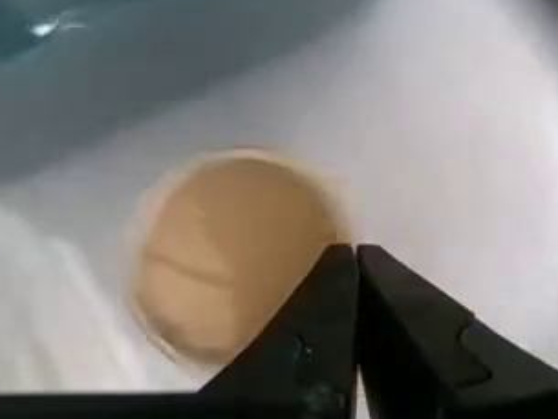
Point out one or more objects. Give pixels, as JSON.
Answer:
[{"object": "tan lid", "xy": [229, 255]}]

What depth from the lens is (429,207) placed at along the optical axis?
25.4 centimetres

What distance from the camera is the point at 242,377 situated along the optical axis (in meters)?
0.062

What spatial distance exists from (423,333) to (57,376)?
220mm

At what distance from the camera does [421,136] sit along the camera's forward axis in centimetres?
25.8

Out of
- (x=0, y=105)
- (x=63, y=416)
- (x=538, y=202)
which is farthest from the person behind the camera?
(x=538, y=202)

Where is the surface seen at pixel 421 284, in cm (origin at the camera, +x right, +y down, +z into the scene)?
(2.1, 1.1, 8.7)

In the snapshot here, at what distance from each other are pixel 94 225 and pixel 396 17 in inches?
6.45

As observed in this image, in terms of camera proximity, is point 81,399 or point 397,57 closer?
point 81,399

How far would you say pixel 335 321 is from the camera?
0.244ft

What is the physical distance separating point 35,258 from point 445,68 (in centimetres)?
19.8

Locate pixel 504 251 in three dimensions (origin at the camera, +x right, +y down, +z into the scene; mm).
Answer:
(96, 18, 250)

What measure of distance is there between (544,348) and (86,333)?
7.52 inches

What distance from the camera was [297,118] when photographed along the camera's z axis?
26.2cm

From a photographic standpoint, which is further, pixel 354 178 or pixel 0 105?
pixel 354 178

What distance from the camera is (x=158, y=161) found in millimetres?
262

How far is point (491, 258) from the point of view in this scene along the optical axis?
0.250 m

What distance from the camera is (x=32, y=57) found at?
0.144 metres
